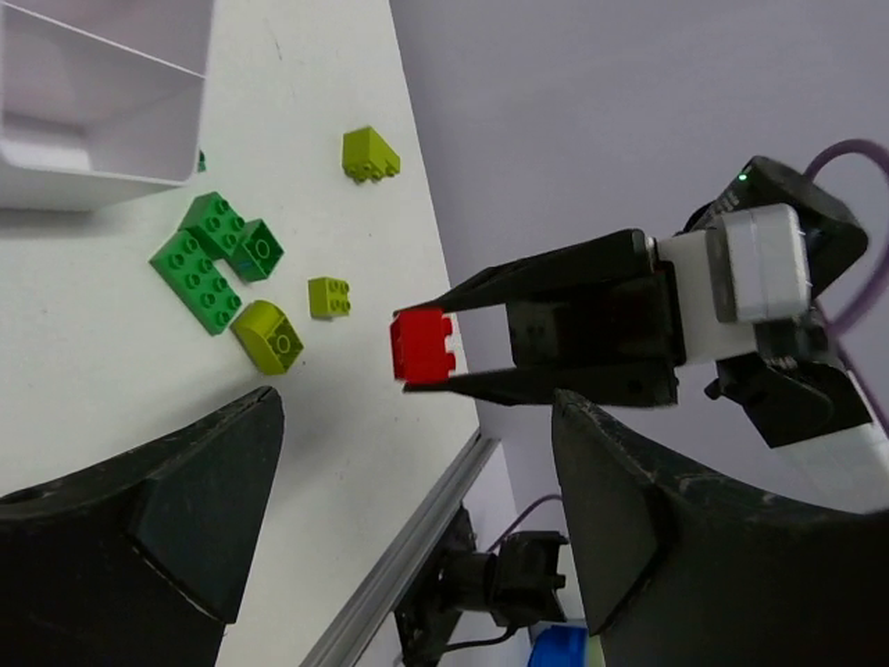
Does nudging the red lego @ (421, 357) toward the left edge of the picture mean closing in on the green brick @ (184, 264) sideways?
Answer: yes
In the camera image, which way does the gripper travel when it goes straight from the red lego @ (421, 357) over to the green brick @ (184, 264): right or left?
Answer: left
